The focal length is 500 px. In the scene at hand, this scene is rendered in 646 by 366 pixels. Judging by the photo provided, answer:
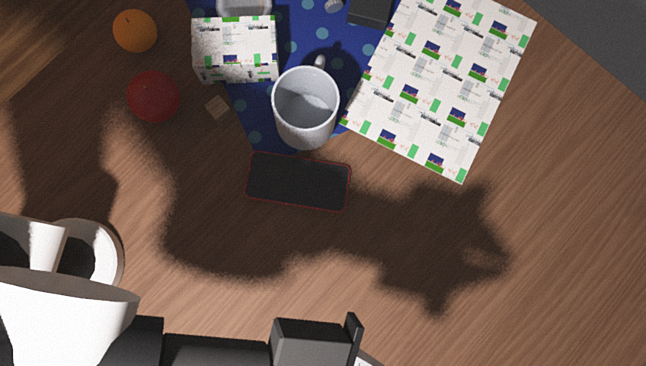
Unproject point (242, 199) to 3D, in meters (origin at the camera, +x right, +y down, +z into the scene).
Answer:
(-0.119, 0.024, 0.735)

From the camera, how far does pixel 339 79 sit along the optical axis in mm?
769

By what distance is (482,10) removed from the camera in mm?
796

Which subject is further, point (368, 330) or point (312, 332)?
point (368, 330)

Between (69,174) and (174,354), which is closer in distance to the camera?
(174,354)

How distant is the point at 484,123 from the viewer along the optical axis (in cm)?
76.6

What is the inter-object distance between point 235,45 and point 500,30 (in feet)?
1.38

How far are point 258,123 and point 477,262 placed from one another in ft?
1.27

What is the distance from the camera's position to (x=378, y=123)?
760 millimetres

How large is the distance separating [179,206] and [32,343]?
47.5 cm

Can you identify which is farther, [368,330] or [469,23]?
[469,23]

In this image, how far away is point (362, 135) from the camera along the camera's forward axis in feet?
2.48

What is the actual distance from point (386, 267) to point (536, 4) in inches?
52.88

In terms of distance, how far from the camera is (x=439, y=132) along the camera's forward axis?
761 mm

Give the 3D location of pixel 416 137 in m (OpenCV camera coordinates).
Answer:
(0.143, -0.069, 0.758)

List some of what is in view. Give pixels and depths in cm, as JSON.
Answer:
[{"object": "cube", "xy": [218, 109], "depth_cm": 72.8}, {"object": "phone", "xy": [297, 181], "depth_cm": 73.3}, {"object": "box", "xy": [235, 49], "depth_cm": 69.5}]

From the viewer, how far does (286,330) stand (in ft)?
1.10

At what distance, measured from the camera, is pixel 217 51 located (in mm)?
694
